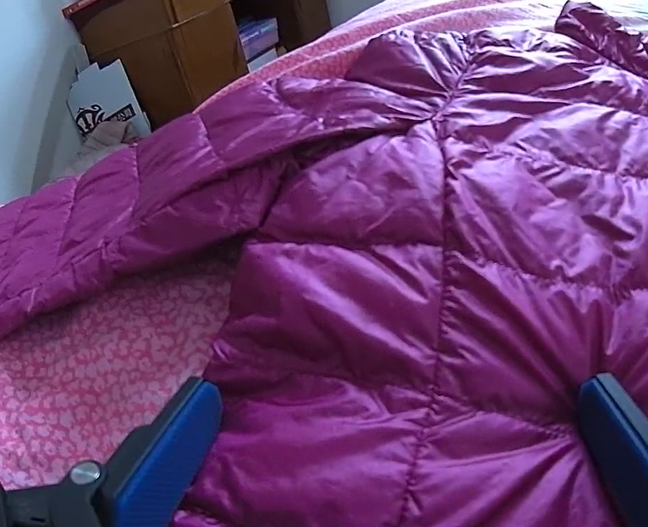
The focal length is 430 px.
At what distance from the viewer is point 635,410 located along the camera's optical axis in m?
0.073

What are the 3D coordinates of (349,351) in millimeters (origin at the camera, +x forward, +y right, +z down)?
(115, 7, 24)

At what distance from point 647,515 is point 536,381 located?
48 millimetres

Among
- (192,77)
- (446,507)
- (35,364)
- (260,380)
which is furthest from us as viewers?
(192,77)

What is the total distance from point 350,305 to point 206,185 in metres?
0.081

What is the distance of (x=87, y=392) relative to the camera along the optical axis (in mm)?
140

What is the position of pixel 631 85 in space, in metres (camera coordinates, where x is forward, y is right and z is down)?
(0.193, 0.182, -0.110)

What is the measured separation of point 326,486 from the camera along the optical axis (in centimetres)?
9.5

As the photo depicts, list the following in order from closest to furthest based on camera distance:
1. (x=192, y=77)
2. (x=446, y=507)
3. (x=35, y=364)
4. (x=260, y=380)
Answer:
(x=446, y=507)
(x=260, y=380)
(x=35, y=364)
(x=192, y=77)

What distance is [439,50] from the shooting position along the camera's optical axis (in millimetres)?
248

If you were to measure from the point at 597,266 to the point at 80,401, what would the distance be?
0.186 metres

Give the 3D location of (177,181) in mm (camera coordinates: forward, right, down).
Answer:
(171, -63, -34)

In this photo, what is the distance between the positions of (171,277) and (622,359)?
164 mm

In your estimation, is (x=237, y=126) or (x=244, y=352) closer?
(x=244, y=352)

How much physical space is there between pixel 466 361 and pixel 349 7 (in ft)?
7.416

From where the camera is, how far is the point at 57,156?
1.345 meters

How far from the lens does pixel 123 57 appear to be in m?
1.306

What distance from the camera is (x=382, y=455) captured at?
97mm

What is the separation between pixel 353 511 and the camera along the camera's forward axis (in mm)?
89

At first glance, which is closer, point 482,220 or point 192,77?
point 482,220

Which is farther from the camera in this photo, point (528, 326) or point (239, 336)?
point (239, 336)

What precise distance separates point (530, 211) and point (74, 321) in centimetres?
18.7

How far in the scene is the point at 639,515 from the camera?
5.8cm
